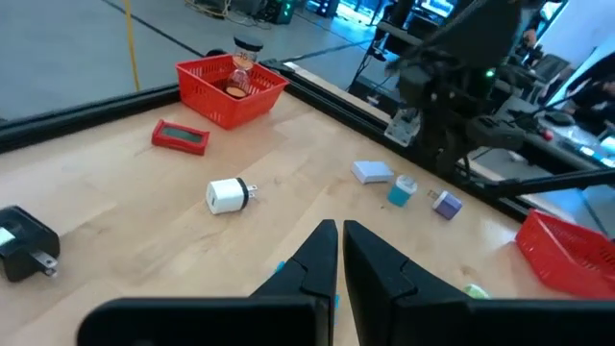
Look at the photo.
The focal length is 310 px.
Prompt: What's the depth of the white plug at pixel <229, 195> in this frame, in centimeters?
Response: about 30.8 cm

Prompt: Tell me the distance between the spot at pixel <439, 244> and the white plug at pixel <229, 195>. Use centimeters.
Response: about 28.5 cm

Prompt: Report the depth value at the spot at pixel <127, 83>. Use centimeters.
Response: about 203.0 cm

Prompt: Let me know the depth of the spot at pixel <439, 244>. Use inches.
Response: about 16.4 in

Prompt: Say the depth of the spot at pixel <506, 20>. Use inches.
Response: about 10.8 in

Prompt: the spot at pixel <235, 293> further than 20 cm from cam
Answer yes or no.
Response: yes

